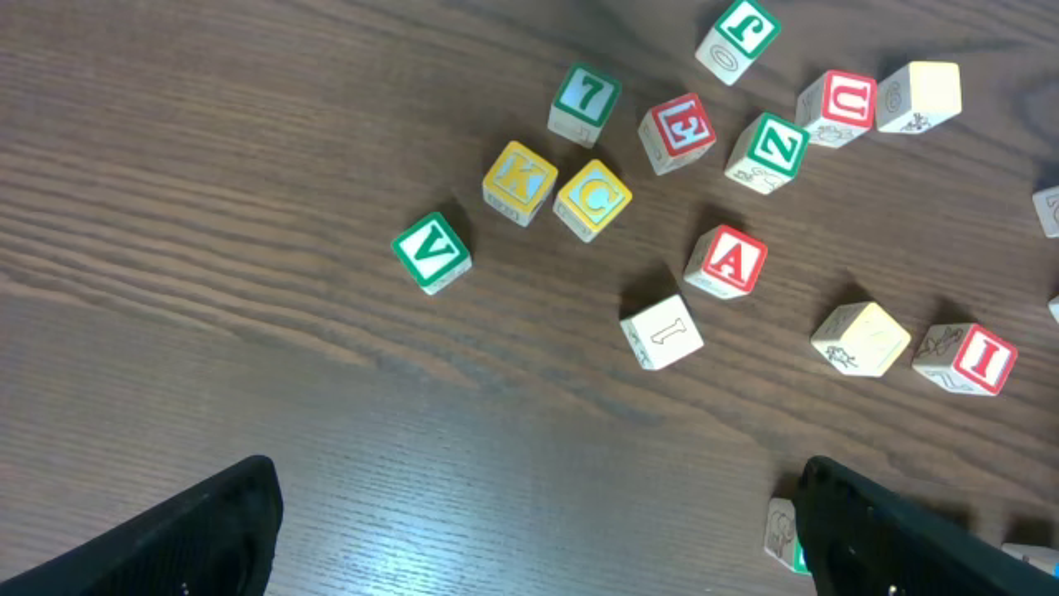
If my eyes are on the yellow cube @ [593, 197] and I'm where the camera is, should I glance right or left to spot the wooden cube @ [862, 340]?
right

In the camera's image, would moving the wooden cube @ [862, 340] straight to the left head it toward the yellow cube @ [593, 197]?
yes

